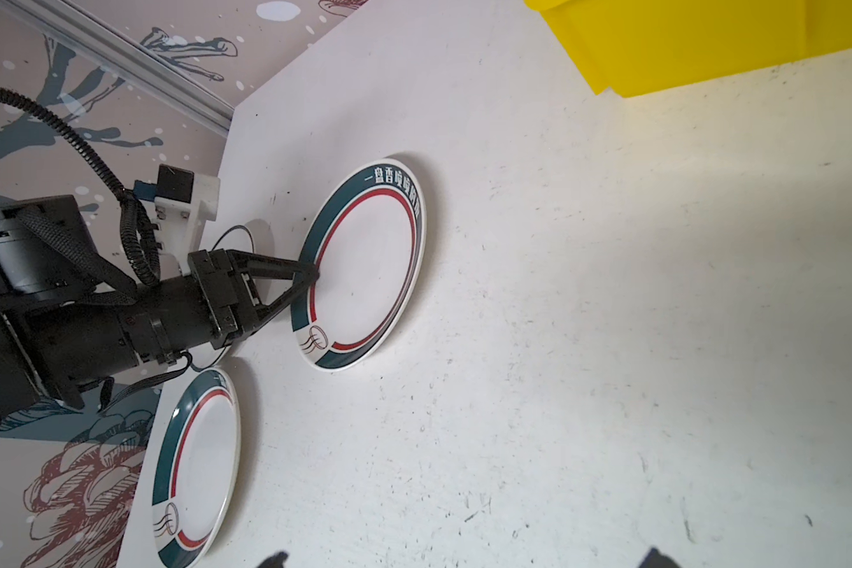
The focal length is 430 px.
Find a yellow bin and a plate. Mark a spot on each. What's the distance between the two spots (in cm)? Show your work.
Yellow bin: at (654, 21), depth ~ 20.0 cm
Plate: at (365, 241), depth ~ 39.6 cm
Gap in the image plane ~ 19.0 cm
Depth gap = 39.6 - 20.0 = 19.6 cm
Total distance = sqrt(gap in the image plane**2 + depth gap**2) = sqrt(19.0**2 + 19.6**2) = 27.3 cm
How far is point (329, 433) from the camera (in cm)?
36.6
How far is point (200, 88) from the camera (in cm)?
72.4
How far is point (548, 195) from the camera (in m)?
0.280
